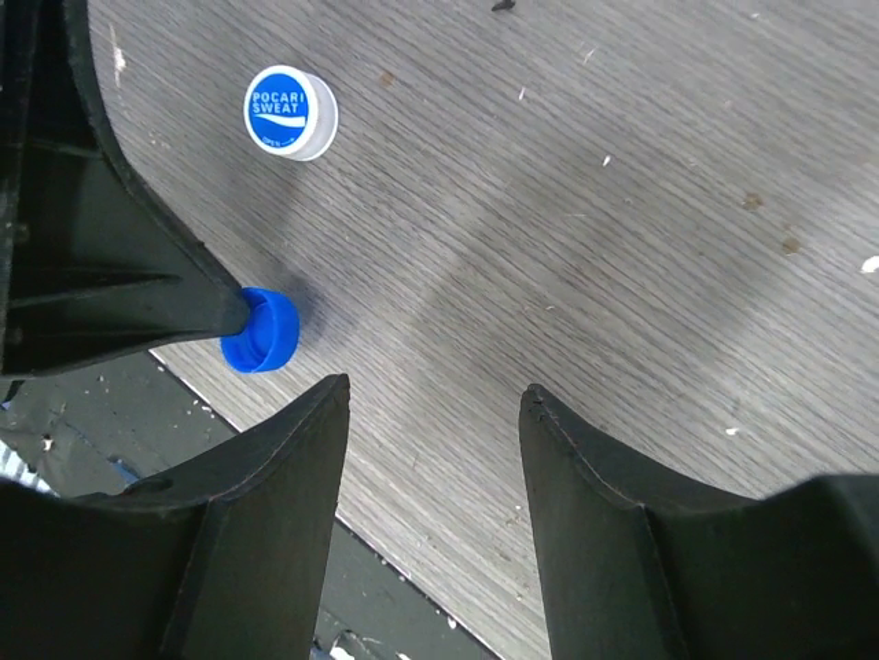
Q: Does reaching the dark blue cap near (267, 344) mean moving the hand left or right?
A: left
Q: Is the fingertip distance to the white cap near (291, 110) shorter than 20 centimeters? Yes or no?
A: yes
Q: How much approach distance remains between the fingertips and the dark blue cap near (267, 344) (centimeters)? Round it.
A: 3 centimeters
